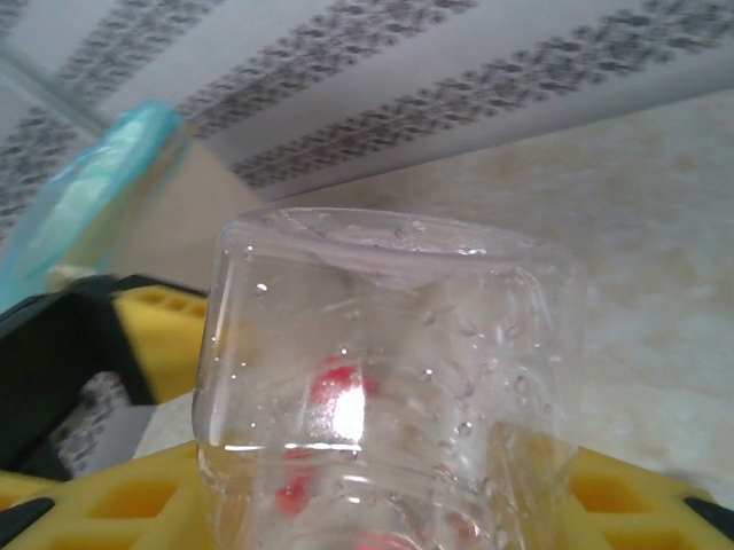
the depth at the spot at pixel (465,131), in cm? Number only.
58

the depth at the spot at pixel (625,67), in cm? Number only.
45

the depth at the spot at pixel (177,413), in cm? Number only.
71

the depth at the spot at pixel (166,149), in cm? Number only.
38

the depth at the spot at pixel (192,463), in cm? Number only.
7

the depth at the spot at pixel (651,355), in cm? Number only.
35

